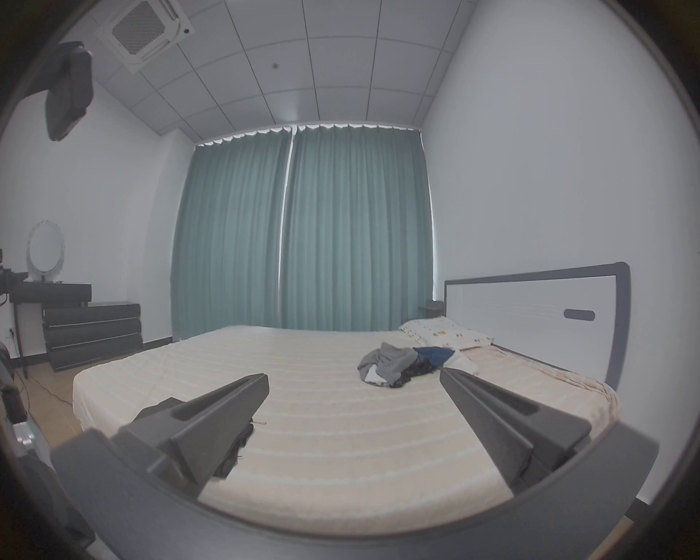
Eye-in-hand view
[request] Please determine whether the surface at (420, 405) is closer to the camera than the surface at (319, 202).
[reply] Yes
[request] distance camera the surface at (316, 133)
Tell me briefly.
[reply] The depth is 2.05 metres.
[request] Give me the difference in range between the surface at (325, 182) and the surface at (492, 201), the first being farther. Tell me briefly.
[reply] 1.04 metres more distance.
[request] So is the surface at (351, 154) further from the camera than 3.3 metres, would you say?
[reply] No
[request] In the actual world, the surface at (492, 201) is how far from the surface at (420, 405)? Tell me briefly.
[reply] Somewhere around 1.25 metres.
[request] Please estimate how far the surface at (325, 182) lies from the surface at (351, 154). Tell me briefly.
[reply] That's roughly 0.51 metres.
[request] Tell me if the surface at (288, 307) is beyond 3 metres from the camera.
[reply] No
